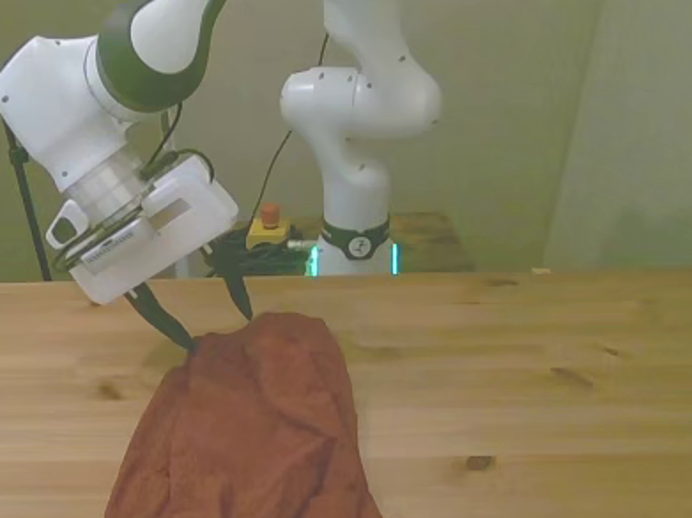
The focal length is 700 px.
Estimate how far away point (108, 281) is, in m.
0.77
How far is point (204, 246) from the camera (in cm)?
72.7
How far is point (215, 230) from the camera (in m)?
0.71
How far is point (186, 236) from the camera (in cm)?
71.7
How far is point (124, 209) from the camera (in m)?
0.71
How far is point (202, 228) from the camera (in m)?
0.71
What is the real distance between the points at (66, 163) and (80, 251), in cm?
10.6
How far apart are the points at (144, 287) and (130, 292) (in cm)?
1.7
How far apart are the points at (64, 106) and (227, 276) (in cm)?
23.1
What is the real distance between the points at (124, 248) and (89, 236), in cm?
3.9
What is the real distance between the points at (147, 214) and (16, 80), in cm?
17.3
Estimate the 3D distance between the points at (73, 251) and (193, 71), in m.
0.23
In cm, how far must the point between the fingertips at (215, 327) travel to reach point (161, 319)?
6.1
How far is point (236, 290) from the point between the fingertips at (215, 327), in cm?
6.1
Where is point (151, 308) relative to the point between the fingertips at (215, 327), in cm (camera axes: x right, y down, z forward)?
-7.1, -2.2, -0.8
